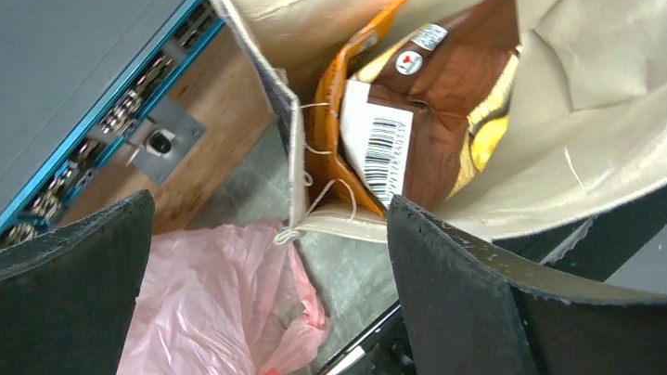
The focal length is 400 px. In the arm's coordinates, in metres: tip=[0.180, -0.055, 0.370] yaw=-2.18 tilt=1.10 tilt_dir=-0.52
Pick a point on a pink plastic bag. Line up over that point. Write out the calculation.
Pink plastic bag: pixel (228, 318)
Where the gripper would land: (295, 211)
Error right in the image ≈ -0.079 m
Error up in the image ≈ -0.081 m
Image right, in the arm's axes = (cos(yaw), sin(yaw)) = (cos(-2.18), sin(-2.18)) = (-0.572, -0.820)
Image up, in the arm's axes = (-sin(yaw), cos(yaw)) = (0.820, -0.572)
Move = error right · image right + error up · image up = -0.079 · (-0.572, -0.820) + (-0.081) · (0.820, -0.572) = (-0.021, 0.111) m
New position = tip + move = (0.180, -0.055) + (-0.021, 0.111) = (0.159, 0.056) m
Distance to move = √((-0.021)² + 0.111²) = 0.113 m
Lined up before moving (within 0.02 m)? 0.113 ≥ 0.02, so no
